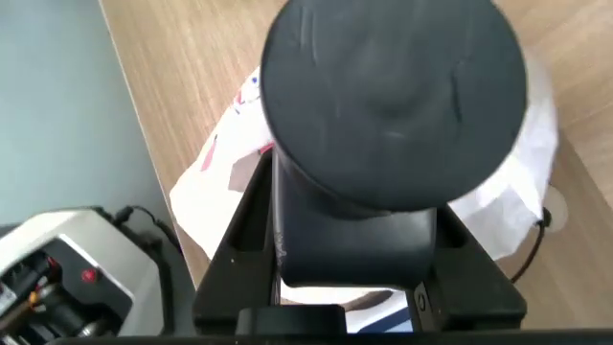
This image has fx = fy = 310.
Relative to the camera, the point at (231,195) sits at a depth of 240 mm.
